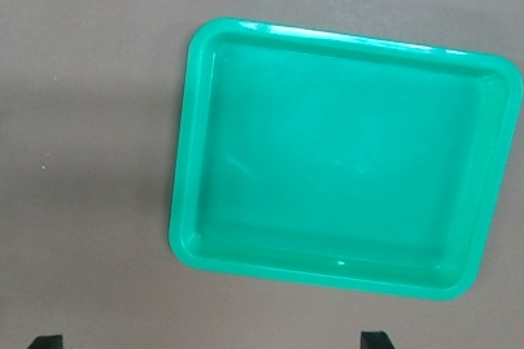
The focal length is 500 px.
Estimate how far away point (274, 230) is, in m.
0.556
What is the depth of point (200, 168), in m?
0.538
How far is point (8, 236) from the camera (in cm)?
56.5
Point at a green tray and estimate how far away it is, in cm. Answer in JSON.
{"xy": [341, 157], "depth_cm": 53.6}
